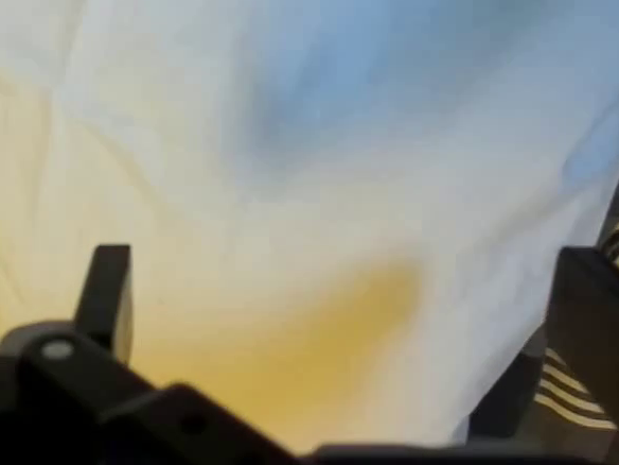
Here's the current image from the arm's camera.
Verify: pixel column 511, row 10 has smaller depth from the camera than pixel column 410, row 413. yes
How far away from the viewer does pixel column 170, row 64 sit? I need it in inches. 7.9 inches
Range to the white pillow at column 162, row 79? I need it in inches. 7.9 inches
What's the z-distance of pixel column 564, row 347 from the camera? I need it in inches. 6.5 inches
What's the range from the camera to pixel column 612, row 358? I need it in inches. 5.8 inches
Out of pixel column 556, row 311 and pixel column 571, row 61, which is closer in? pixel column 556, row 311
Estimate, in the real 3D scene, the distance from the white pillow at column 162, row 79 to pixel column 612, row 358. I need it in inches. 4.8 inches
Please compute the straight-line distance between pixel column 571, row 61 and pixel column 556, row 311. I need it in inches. 3.1 inches
